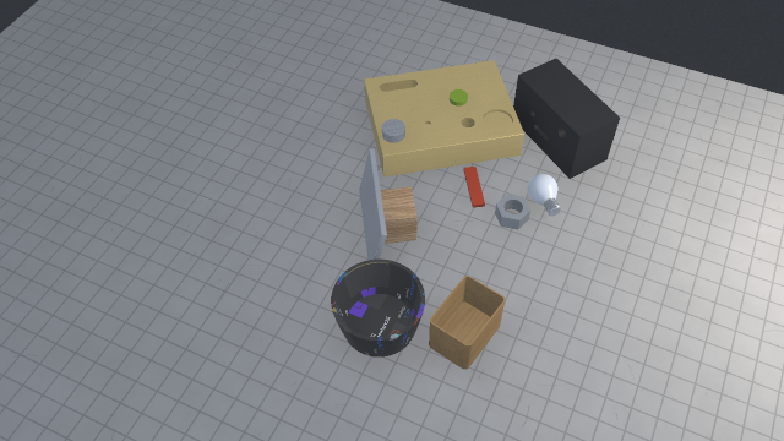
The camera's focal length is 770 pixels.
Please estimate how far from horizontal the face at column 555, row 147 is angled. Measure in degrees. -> about 90°
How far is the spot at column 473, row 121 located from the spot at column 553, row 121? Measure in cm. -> about 10.7 cm
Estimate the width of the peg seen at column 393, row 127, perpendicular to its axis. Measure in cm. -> about 3.2 cm
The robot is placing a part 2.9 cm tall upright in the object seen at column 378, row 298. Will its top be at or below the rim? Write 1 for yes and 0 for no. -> 1
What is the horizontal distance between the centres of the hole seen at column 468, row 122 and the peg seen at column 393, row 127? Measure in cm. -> about 10.2 cm
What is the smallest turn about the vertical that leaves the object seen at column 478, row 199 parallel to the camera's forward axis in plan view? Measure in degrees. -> about 6°
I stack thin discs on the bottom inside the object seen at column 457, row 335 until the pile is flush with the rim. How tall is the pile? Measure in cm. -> about 5.6 cm
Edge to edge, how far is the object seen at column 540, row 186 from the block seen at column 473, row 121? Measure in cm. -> about 5.8 cm
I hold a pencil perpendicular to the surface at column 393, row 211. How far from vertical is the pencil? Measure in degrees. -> about 0°
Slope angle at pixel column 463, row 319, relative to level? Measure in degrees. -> about 0°
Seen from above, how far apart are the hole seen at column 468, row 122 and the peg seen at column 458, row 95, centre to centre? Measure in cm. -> about 4.5 cm
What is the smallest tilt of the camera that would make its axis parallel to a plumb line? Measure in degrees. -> about 37°
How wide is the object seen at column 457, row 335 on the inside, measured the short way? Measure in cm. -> about 5.1 cm
